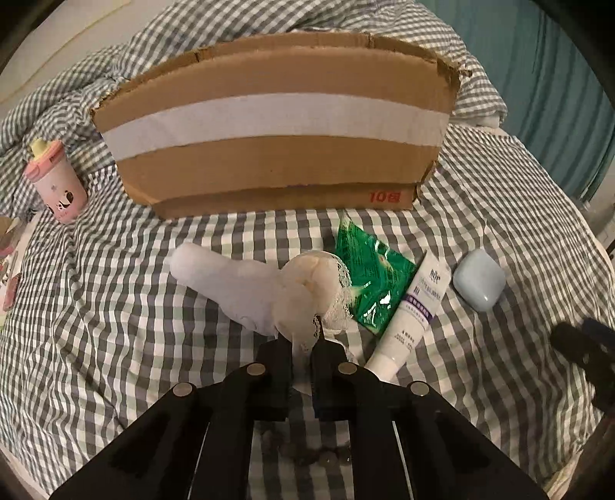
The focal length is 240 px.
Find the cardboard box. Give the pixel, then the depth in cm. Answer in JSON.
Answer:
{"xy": [277, 154], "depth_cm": 14.8}

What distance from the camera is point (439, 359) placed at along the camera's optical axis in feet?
0.43

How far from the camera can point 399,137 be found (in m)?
0.14

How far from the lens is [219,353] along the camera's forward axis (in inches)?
5.61

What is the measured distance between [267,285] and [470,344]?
0.15m

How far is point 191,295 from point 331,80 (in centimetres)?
17.3

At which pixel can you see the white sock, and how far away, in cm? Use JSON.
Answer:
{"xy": [292, 292], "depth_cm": 9.8}

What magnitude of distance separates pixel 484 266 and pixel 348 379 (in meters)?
0.16

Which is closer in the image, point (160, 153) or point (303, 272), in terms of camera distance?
point (303, 272)

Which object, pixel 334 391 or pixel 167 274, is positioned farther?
pixel 167 274

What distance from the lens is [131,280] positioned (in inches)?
6.76

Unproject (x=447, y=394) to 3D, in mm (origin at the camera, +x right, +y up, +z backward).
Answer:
(97, -86, -114)

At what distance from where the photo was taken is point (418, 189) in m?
0.18

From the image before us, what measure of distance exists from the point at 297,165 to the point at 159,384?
0.18 meters

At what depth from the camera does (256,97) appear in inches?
4.40

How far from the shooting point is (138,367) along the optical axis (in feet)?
0.43

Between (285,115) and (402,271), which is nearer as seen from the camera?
(285,115)

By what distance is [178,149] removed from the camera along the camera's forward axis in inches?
5.35

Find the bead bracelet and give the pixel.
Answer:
(315, 458)

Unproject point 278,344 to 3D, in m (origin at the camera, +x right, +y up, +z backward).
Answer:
(-0.008, -0.033, -0.090)
